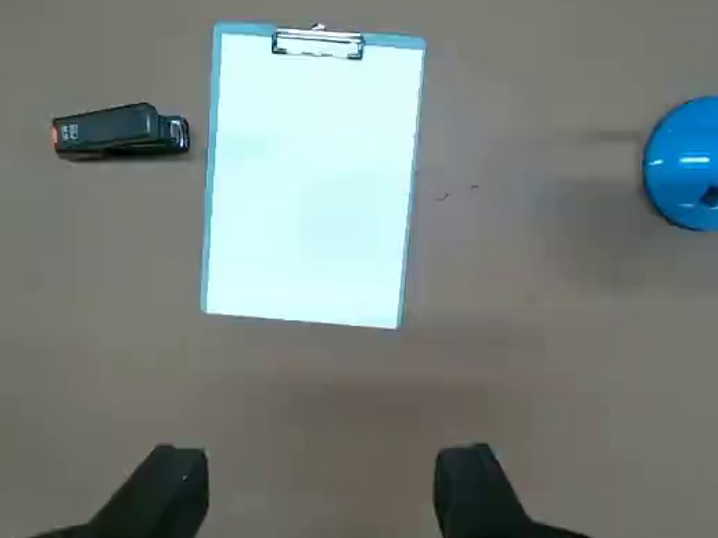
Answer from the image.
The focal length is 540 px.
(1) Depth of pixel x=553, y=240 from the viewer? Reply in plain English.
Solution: Seen from the camera, pixel x=553, y=240 lies at a depth of 580 millimetres.
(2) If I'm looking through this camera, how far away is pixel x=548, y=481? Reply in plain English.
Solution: The z-distance from the camera to pixel x=548, y=481 is 604 millimetres.
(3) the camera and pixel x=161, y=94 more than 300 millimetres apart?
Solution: yes
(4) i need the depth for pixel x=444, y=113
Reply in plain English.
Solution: The estimated depth of pixel x=444, y=113 from the camera is 570 millimetres.
